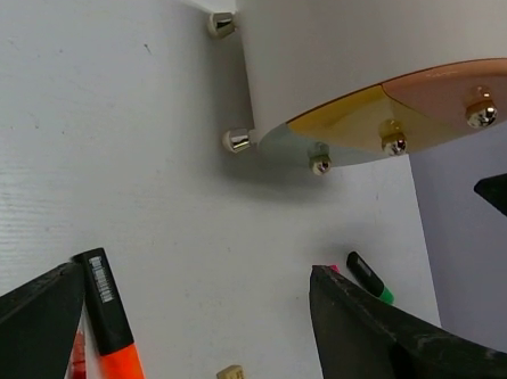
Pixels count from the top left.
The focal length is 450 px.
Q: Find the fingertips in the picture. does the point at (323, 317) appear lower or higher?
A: Lower.
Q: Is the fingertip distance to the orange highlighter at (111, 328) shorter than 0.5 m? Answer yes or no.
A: Yes.
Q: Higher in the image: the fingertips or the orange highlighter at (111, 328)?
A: The fingertips.
